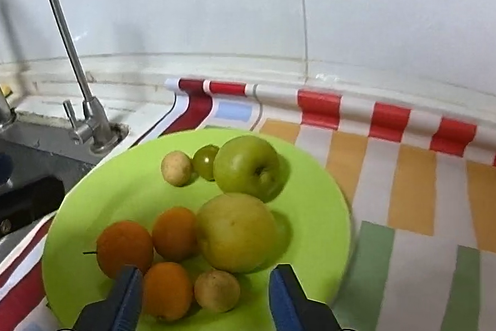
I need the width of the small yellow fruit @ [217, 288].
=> About 2.6 centimetres.
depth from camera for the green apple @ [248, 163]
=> Looks like 23.6 centimetres.
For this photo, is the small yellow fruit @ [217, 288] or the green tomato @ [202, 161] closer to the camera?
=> Should be the small yellow fruit.
